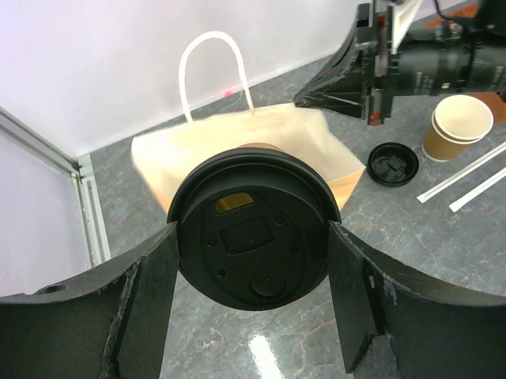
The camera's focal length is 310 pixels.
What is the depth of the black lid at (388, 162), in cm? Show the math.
True span ≈ 8.9 cm
Endpoints: (370, 153), (414, 175)
Apparent span = √((414 - 370)² + (175 - 153)²) = 49 px
Depth = focal length × true span / apparent span = 310 × 8.9 / 49 = 56.3 cm
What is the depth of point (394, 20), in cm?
23.7
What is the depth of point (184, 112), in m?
0.657
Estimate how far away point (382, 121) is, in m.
0.307
